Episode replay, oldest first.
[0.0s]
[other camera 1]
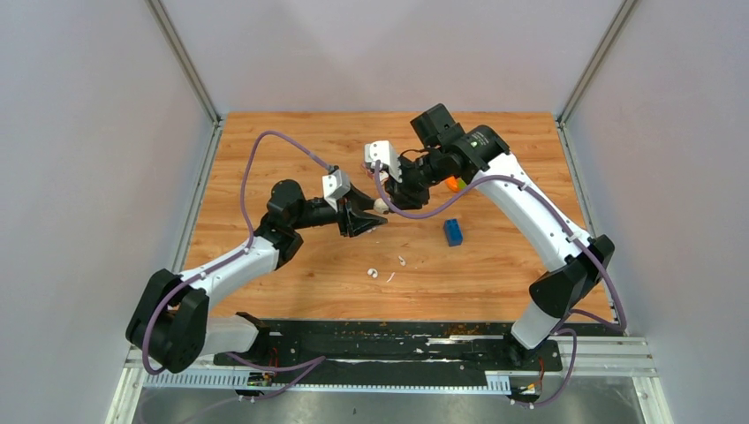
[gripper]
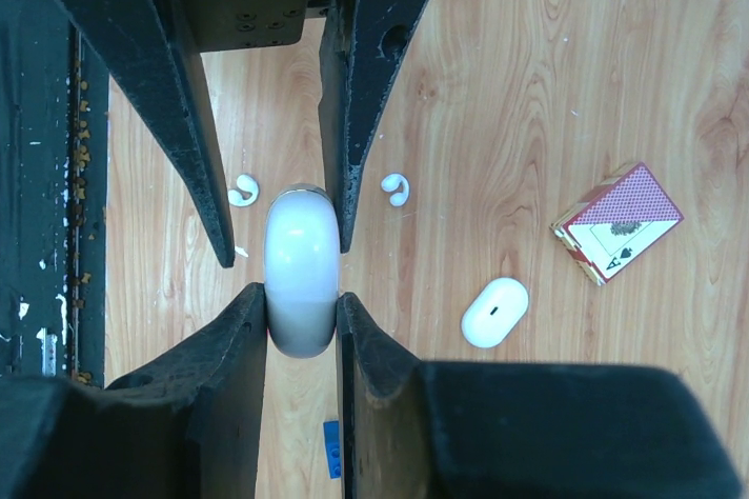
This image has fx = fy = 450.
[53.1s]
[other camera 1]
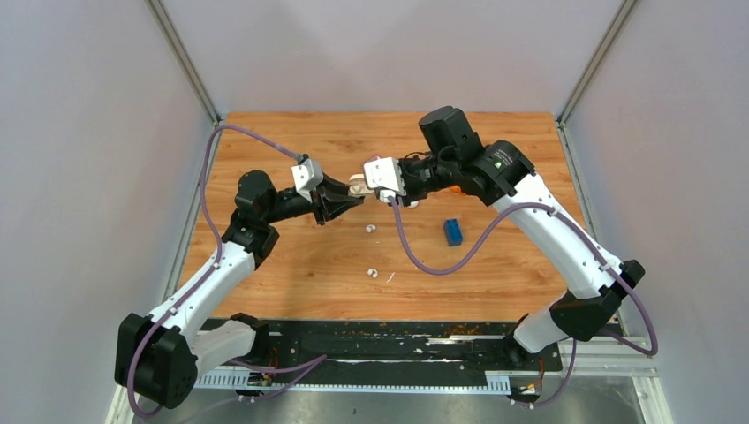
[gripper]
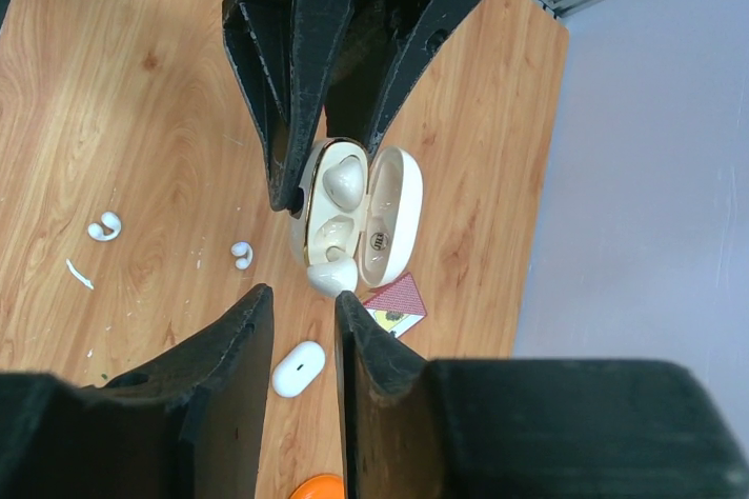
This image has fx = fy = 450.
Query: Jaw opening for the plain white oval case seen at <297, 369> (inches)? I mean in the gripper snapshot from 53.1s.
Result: 1.6 in
